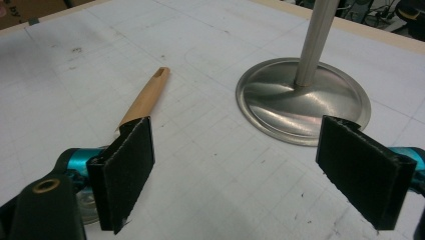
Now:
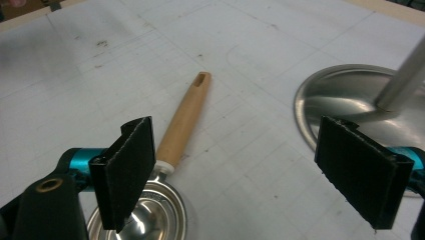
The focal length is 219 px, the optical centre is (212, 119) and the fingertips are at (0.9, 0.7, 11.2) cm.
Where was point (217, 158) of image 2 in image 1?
[170, 130]
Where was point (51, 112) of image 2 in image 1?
[28, 105]
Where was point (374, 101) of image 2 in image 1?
[293, 80]
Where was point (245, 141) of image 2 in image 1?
[194, 117]
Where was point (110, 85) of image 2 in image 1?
[83, 82]
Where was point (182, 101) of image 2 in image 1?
[143, 88]
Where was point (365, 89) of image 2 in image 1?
[288, 74]
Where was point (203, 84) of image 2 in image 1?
[162, 76]
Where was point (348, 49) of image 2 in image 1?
[283, 47]
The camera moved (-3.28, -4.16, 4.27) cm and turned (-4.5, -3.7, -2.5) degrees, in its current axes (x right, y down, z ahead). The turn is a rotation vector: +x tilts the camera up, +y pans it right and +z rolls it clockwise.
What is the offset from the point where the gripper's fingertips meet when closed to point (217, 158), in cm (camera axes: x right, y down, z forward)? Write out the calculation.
Match in image 1: (170, 130)
Lens distortion: small
With the camera's turn undone = (170, 130) rotated by (4.5, 3.7, 2.5) degrees = (184, 111)
Shift in y = 111 - 158 = -47 px
Pixels from centre = 111 - 119 = -8 px
Depth = (focal length × move down - pixels from centre × move ahead) / shift = (219 × (-4.16) - (-8) × 4.27) / (-47) = (-911.04 - (-34.16)) / (-47) = -876.88 / (-47) = 18.7 cm
Right of the camera = (x - centre x) × depth / focal length = (217 - 212) × 18.7 / 219 = 0.4 cm
Down from the camera = (y - centre y) × depth / focal length = (158 - 119) × 18.7 / 219 = 3.3 cm
From the fingertips = (right, down, depth) - fingertips = (0.4, 3.3, 18.7) - (0.9, 0.7, 11.2) = (-0.5, 2.6, 7.5) cm
Between the fingers? no
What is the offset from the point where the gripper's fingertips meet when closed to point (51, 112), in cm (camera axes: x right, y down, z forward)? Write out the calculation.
Match in image 1: (28, 105)
Lens distortion: small
With the camera's turn undone = (28, 105) rotated by (4.5, 3.7, 2.5) degrees = (50, 81)
Shift in y = 81 - 112 = -31 px
Pixels from centre = 81 - 119 = -38 px
Depth = (focal length × move down - pixels from centre × move ahead) / shift = (219 × (-4.16) - (-38) × 4.27) / (-31) = (-911.04 - (-162.26)) / (-31) = -748.78 / (-31) = 24.2 cm
Right of the camera ≈ -18.0 cm
Down from the camera ≈ -0.8 cm
From the fingertips = (right, down, depth) - fingertips = (-18.0, -0.8, 24.2) - (0.9, 0.7, 11.2) = (-18.9, -1.5, 13.0) cm
Between the fingers? no
